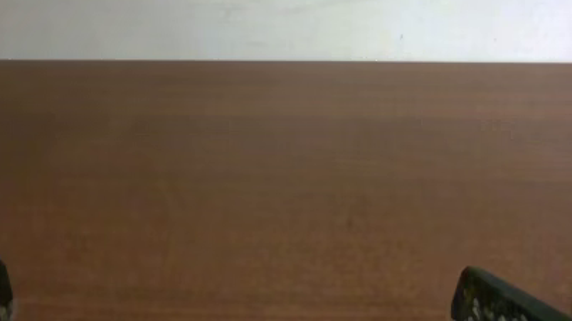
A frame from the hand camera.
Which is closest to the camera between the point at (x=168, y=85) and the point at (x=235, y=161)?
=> Pretty sure it's the point at (x=235, y=161).
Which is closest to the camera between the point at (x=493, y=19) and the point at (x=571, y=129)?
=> Pretty sure it's the point at (x=571, y=129).
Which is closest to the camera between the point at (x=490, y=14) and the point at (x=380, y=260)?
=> Pretty sure it's the point at (x=380, y=260).
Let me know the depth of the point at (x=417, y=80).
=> It's 23.0 in away.
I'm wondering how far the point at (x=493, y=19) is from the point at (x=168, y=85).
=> Around 16.5 in.
